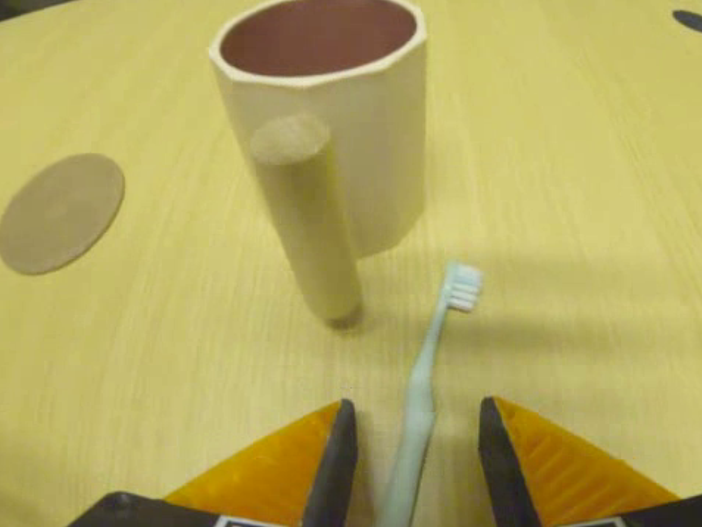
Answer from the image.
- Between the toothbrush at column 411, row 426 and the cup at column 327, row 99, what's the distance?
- 12.6 centimetres
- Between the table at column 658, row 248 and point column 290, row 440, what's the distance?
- 18.4 centimetres
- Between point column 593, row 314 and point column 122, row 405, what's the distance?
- 19.9 centimetres
